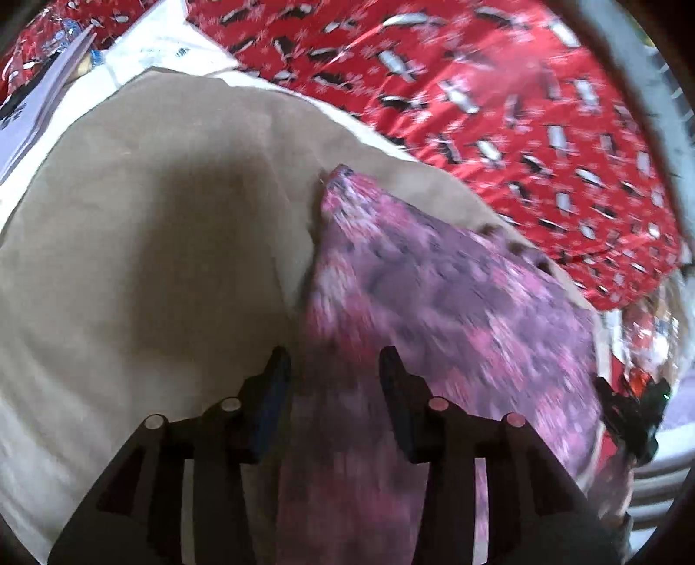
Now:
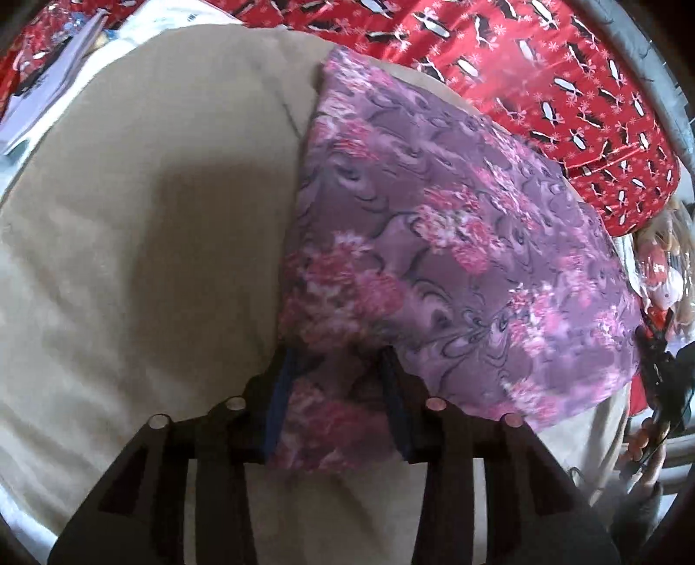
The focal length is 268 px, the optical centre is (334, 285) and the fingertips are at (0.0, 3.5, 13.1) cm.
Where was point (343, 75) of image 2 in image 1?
[345, 215]
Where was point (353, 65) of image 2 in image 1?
[358, 198]
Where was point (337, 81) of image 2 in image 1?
[338, 229]
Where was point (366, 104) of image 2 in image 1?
[369, 261]
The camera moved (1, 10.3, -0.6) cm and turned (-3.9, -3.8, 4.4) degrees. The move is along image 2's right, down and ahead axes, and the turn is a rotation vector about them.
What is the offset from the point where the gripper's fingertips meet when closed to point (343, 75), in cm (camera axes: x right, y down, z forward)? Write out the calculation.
Match in image 1: (345, 215)
Lens distortion: too large to triangulate
Estimated depth ≈ 15.5 cm
Right of the camera ≈ 0.7 cm
Down from the camera ≈ -15.6 cm
Offset = (right, down, depth) − fingertips = (0.7, -15.6, 15.5) − (0.0, 3.5, 13.1) = (0.7, -19.1, 2.4) cm
Between the fingers? no
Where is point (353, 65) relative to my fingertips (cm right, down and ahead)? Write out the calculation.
Match in image 1: (358, 198)
Lens distortion: too large to triangulate
Estimated depth ≈ 16.2 cm
Right of the camera ≈ 1.5 cm
Down from the camera ≈ -17.8 cm
Offset = (right, down, depth) − fingertips = (1.5, -17.8, 16.2) − (0.0, 3.5, 13.1) = (1.5, -21.3, 3.1) cm
Between the fingers? no
